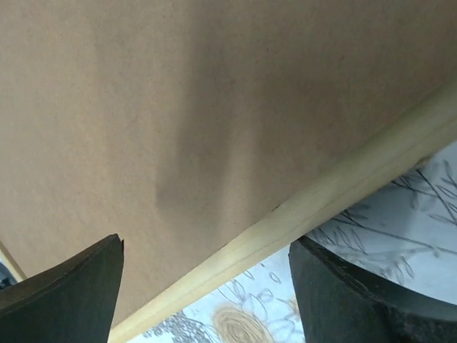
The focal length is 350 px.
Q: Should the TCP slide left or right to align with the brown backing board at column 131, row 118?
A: left
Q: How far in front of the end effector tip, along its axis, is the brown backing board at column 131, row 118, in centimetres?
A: 6.3
